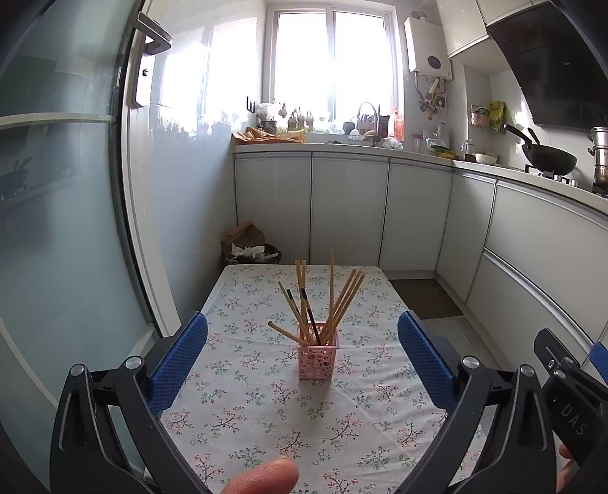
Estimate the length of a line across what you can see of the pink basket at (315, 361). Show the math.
Real size ≈ 6.7 cm
Edges: (298, 353), (336, 353)
Size in pixels = 336 - 298 = 38 px
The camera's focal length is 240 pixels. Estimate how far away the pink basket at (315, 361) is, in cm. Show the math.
Distance = focal length · real size / size in pixels = 240 · 6.7 / 38 = 42.3 cm
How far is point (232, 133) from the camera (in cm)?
103.6
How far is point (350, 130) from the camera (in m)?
1.508
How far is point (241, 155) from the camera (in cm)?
109.7
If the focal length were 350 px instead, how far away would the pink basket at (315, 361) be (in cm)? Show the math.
Distance = focal length · real size / size in pixels = 350 · 6.7 / 38 = 61.7 cm
